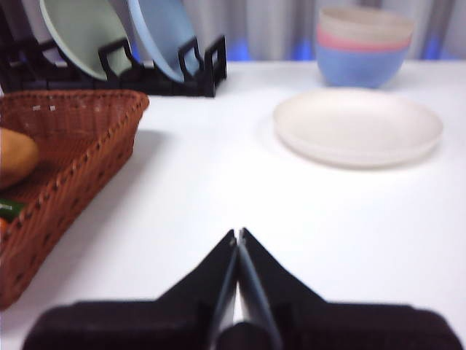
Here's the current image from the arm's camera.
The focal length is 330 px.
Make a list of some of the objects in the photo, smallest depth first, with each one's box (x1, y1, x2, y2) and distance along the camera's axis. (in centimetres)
1. green cucumber: [0, 198, 25, 222], 27.6 cm
2. brown wicker basket: [0, 90, 149, 309], 41.7 cm
3. white plate: [274, 88, 443, 167], 44.1 cm
4. blue bowl: [315, 44, 408, 88], 52.1 cm
5. pink bowl: [317, 25, 411, 52], 52.1 cm
6. green plate: [40, 0, 131, 80], 57.8 cm
7. blue plate: [128, 0, 199, 82], 58.3 cm
8. beige bowl: [319, 7, 414, 44], 58.3 cm
9. black dish rack: [0, 7, 226, 97], 63.2 cm

